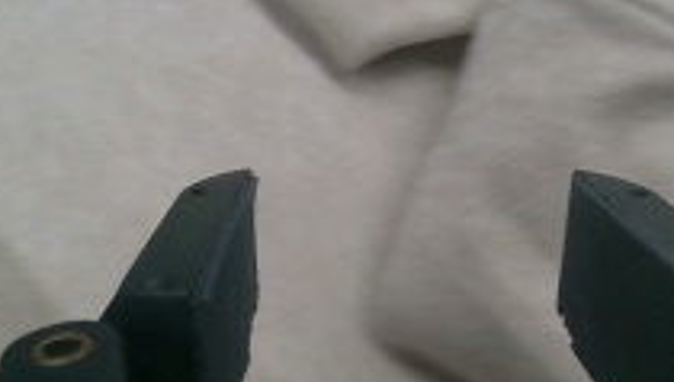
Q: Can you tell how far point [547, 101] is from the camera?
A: 158 mm.
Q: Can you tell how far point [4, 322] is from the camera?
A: 148 mm.
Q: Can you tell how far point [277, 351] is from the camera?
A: 140 mm.
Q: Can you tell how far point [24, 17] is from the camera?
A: 185 mm.
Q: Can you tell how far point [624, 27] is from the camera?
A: 162 mm.
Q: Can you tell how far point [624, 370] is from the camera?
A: 83 mm.
